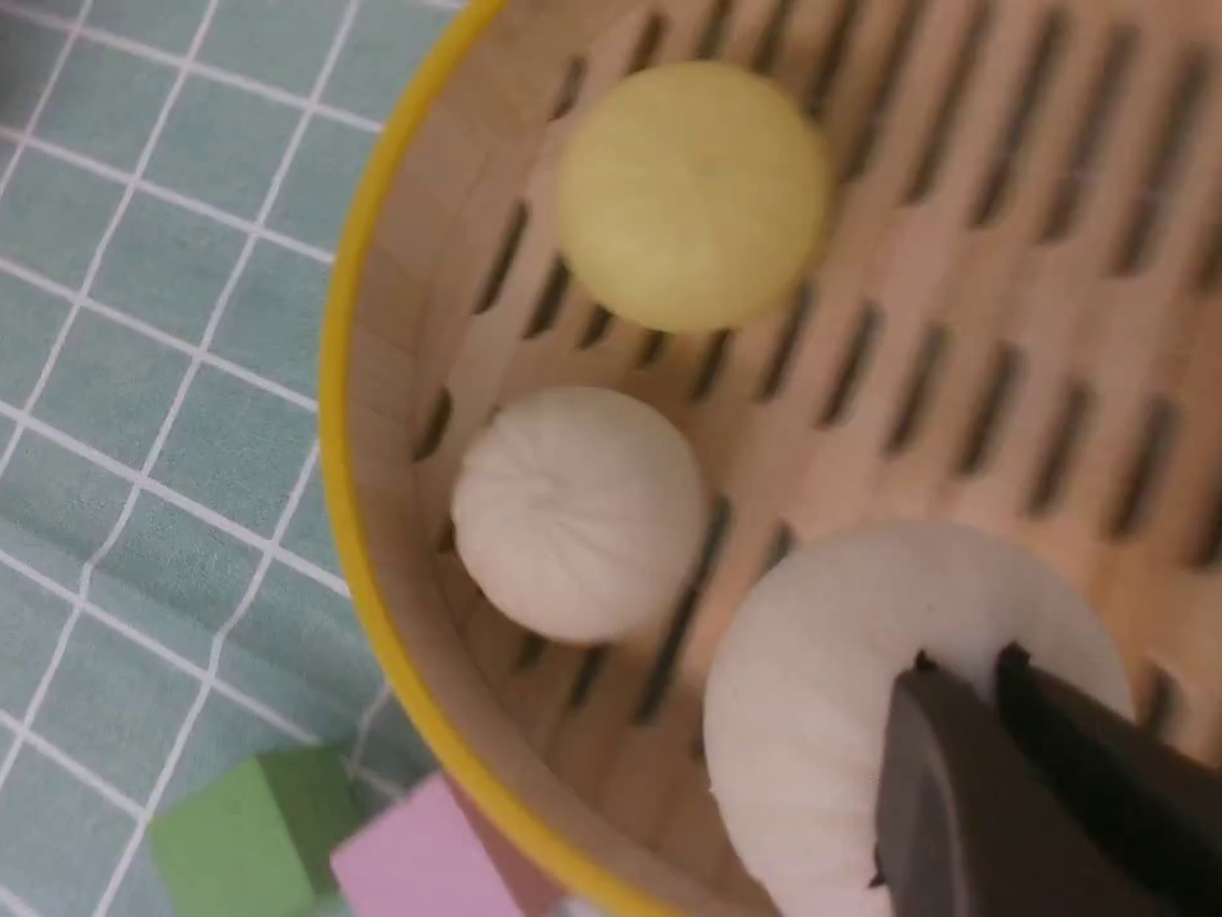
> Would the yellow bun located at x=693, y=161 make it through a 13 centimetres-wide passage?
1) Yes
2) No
1)
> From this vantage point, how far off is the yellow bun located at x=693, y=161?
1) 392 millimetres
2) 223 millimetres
2)
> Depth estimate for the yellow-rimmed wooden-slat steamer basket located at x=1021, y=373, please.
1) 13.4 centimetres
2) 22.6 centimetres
2)
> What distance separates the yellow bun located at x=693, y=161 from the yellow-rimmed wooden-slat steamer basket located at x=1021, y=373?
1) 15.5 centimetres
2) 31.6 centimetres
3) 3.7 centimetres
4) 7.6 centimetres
4)
